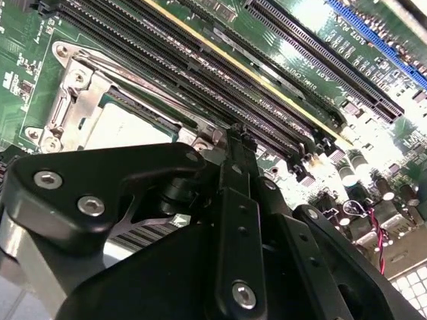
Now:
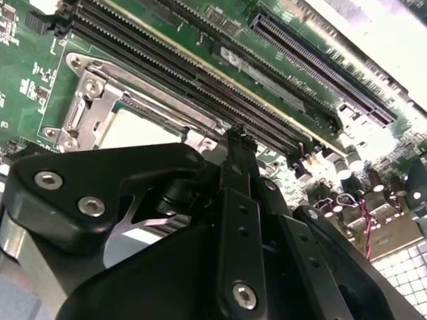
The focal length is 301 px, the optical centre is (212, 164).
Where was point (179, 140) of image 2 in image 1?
[171, 140]
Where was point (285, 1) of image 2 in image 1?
out of view
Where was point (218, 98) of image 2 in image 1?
[212, 92]
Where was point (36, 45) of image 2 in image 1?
[22, 33]
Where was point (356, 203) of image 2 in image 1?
[364, 213]
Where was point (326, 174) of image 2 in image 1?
[330, 182]
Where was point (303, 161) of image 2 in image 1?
[305, 162]
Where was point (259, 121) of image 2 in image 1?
[257, 119]
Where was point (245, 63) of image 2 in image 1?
[240, 47]
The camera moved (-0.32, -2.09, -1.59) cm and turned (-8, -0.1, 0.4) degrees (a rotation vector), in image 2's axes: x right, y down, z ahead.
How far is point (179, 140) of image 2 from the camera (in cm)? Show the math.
Same point in image 1: (171, 140)
Lens distortion: small
Corrected for the turn = (171, 140) rotated by (8, 0.1, -0.4) degrees = (170, 97)
Shift in y = 97 - 140 = -43 px
Pixels from centre = 97 - 164 = -67 px
Depth = (focal length · move down - pixels from centre · move ahead) / shift = (301 · (-2.09) - (-67) · (-1.59)) / (-43) = (-629.09 - 106.53) / (-43) = -735.62 / (-43) = 17.1 cm
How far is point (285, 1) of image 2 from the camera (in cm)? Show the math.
Same point in image 1: out of view, so can't triangulate
Depth by eye ≈ 12.5 cm
